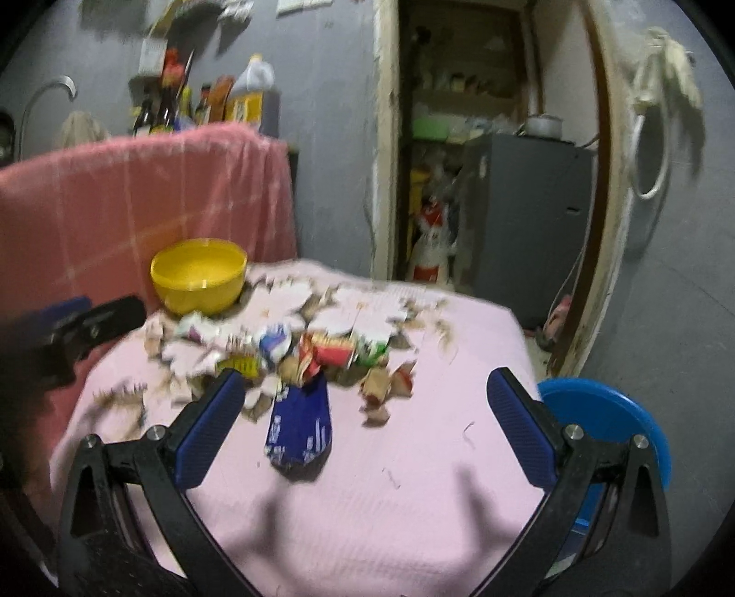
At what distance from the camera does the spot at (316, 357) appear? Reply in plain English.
The spot at (316, 357) lies at roughly 22.8 centimetres from the camera.

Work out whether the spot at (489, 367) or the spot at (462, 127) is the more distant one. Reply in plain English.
Between the spot at (462, 127) and the spot at (489, 367), the one that lies farther from the camera is the spot at (462, 127).

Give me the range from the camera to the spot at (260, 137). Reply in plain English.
The scene depth at the spot at (260, 137) is 49.3 centimetres.

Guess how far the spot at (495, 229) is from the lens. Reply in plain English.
The photo places the spot at (495, 229) at a depth of 99.4 centimetres.

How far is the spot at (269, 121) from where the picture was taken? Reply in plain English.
The estimated depth of the spot at (269, 121) from the camera is 54.0 centimetres.

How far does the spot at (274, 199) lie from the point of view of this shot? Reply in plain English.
The camera sees the spot at (274, 199) at a depth of 57.7 centimetres.

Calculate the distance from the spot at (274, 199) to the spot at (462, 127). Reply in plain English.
The spot at (274, 199) and the spot at (462, 127) sit about 167.7 centimetres from each other.

